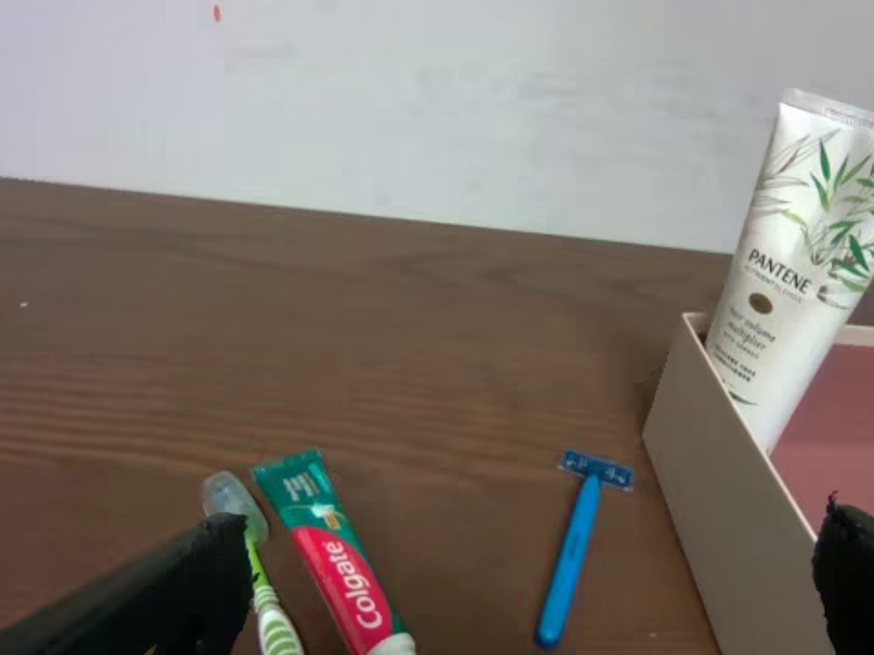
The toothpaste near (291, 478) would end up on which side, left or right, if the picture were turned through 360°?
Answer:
left
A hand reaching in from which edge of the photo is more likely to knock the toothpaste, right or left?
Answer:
left
